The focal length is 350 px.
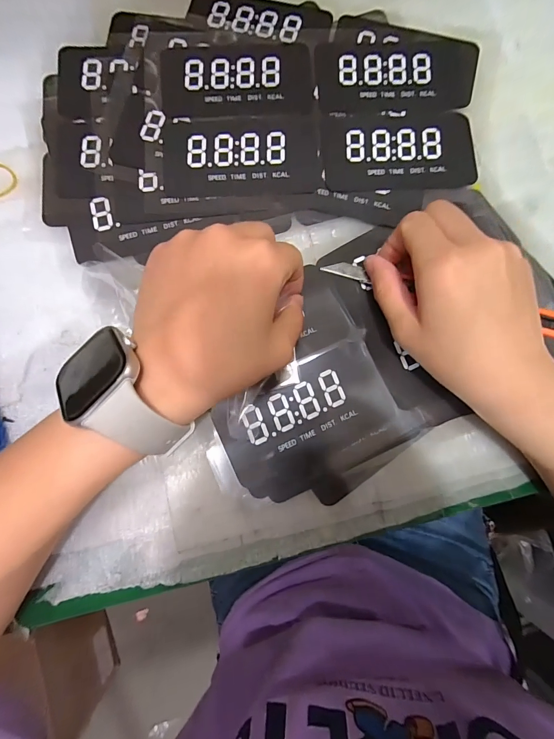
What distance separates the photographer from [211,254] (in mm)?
160

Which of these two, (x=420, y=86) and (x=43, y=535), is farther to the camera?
(x=420, y=86)

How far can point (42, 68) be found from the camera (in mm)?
256

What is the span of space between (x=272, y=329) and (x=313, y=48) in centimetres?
24.1

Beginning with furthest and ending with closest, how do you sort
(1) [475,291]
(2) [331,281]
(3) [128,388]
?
(2) [331,281], (1) [475,291], (3) [128,388]

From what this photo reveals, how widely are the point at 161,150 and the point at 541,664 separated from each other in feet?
3.96

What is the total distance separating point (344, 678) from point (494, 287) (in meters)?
0.25

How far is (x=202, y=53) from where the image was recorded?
261 mm

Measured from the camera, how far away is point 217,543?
228 millimetres

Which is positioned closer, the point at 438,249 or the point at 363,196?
the point at 438,249

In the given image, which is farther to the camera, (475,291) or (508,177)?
(508,177)

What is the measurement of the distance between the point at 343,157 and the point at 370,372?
0.16 m

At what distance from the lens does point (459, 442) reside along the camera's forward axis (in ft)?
0.78

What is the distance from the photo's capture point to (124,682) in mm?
907

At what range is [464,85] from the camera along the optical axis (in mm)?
264

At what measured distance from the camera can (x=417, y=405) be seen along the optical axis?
0.24 meters

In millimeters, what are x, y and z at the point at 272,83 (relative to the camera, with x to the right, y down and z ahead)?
(-3, -213, 260)

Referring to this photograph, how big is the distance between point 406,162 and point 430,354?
0.15 meters

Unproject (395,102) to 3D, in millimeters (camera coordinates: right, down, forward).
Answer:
(89, -201, 262)

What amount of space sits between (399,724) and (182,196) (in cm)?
35.2

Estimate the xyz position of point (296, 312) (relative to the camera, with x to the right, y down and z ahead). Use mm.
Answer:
(11, -34, 210)

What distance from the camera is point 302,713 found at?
0.637 feet

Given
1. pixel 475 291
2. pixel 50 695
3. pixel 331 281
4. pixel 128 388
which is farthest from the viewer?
pixel 50 695
